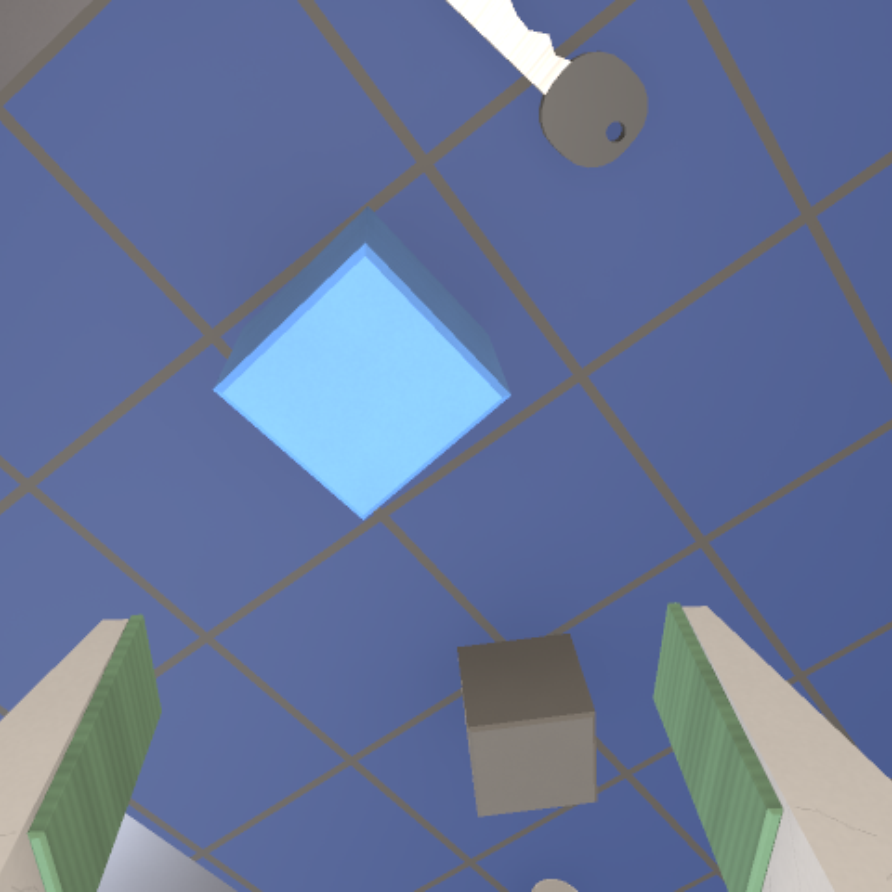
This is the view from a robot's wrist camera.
To point right at the cube @ <528, 725>, the image-frame shift for the gripper is down.
For the fingers to point right at the block @ <363, 367>, the wrist-cam view says move up.
Measured in the wrist cam image, the key's vertical distance from the end effector's aim line is 0.072 m up.
For alignment with the cube @ <528, 725>, the direction of travel is right.
Reaching the spot at <714, 866> means the fingers travel 0.100 m right, 0.166 m down and 0.086 m forward.
Measured at the fingertips, my distance to the spot at <524, 682> is 0.098 m.
